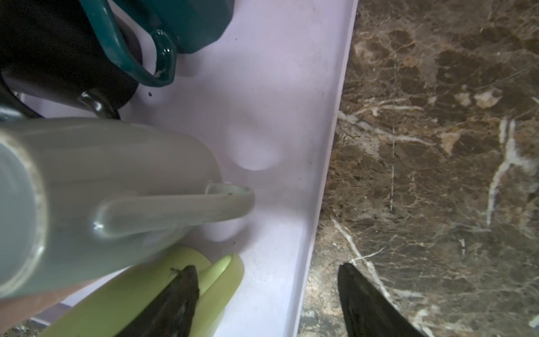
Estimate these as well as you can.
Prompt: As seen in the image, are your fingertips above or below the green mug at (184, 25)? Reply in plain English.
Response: In the image, the fingertips are below the green mug at (184, 25).

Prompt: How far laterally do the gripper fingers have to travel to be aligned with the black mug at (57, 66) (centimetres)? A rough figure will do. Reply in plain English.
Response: Around 13 cm left.

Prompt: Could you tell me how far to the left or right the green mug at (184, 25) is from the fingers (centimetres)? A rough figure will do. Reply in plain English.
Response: 6 cm left.

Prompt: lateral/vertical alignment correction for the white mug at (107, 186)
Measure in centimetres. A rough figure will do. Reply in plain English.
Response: 6 cm left and 5 cm up should do it.

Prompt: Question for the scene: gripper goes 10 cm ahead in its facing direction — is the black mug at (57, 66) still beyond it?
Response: No

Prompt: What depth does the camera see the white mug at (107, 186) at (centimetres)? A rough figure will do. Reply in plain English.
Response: The white mug at (107, 186) sits about 7 cm away.

